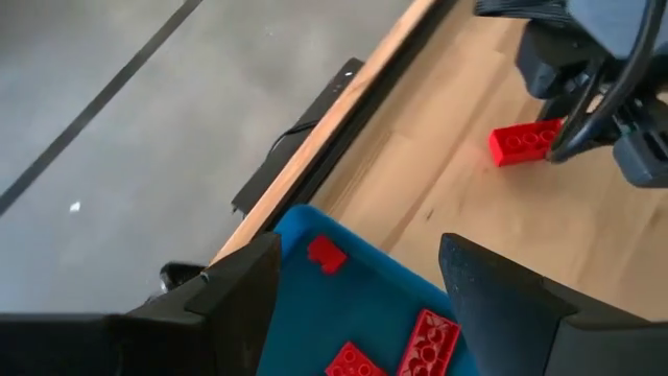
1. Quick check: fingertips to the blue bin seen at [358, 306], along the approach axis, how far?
Approx. 16.3 cm.
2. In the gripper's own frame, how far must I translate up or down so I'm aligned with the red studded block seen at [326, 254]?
The gripper should go 9.6 cm down.
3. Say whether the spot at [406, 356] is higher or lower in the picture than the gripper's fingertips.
In the picture, the spot at [406, 356] appears lower than the gripper's fingertips.
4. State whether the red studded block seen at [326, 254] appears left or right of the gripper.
Looks like left.
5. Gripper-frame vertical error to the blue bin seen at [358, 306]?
Shift 15.3 cm down.
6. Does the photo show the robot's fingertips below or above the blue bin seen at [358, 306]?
The robot's fingertips appear above the blue bin seen at [358, 306] in the photo.
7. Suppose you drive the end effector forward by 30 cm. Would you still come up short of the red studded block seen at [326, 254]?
no
